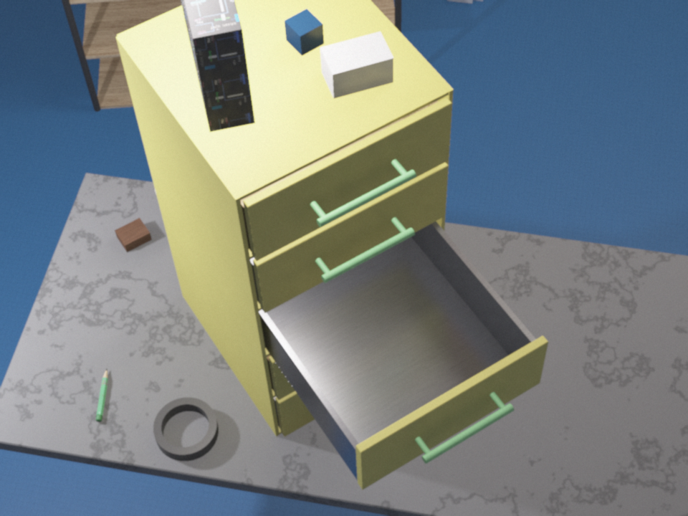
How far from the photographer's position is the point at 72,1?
2863mm

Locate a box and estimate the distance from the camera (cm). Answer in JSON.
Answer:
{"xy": [220, 61], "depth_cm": 140.9}

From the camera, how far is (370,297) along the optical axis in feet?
5.89

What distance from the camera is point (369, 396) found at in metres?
1.70

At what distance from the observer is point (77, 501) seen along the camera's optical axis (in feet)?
8.38

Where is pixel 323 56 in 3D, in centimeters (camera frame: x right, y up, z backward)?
(-2.5, 24.8, -151.3)

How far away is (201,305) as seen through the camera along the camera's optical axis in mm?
1996

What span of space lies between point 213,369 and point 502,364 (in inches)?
23.90

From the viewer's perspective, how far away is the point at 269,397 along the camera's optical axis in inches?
72.82

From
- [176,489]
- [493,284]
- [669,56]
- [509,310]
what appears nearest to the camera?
[509,310]

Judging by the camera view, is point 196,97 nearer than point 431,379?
Yes

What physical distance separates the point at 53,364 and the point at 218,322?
31.9cm

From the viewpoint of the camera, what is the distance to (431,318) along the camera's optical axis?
1772 mm

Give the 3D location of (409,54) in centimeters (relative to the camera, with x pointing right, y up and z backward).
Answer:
(8.4, 26.1, -156.7)

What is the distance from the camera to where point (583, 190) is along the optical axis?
2974 millimetres

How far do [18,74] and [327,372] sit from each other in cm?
185.9

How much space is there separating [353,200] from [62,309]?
29.64 inches

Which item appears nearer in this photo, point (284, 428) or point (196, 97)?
point (196, 97)
